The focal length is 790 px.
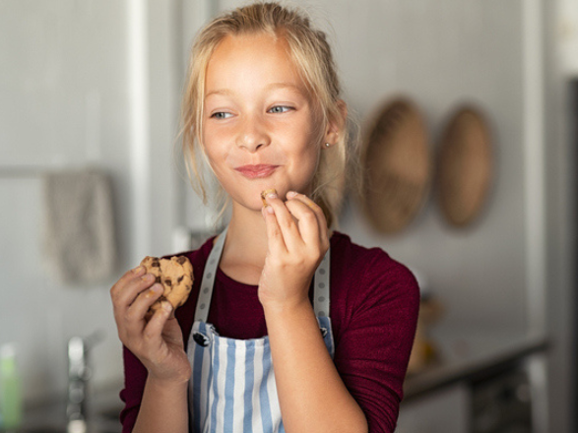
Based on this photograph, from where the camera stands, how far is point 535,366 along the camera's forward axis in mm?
3318

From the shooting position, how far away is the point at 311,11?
2.51ft

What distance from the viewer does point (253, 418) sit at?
0.72 m

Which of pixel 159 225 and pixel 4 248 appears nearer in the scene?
pixel 4 248

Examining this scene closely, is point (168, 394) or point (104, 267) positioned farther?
point (104, 267)

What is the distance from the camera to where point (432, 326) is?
331 centimetres

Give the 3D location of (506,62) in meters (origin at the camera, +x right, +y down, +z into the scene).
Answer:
(1.06, -0.75, 3.85)

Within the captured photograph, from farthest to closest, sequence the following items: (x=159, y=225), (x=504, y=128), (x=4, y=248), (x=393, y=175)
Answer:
(x=504, y=128), (x=393, y=175), (x=159, y=225), (x=4, y=248)

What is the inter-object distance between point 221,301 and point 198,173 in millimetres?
122

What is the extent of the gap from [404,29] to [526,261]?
156cm

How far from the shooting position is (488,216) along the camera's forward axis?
146 inches

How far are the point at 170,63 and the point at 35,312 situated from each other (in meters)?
0.76

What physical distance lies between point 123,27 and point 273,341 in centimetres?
164

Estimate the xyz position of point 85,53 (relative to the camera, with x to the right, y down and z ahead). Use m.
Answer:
(-0.52, -0.41, 1.99)

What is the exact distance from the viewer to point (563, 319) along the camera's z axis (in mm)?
4195

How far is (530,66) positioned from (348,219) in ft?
5.77

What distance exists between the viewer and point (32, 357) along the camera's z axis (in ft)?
6.21

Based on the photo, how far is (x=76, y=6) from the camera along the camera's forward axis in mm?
1967

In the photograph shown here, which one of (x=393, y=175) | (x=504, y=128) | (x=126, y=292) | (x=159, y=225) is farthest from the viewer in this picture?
(x=504, y=128)

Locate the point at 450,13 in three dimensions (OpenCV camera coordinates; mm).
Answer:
(697, -878, 3410)

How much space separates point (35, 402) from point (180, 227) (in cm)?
61

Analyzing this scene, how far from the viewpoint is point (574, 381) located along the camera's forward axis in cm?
417

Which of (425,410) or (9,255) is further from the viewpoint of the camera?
(425,410)
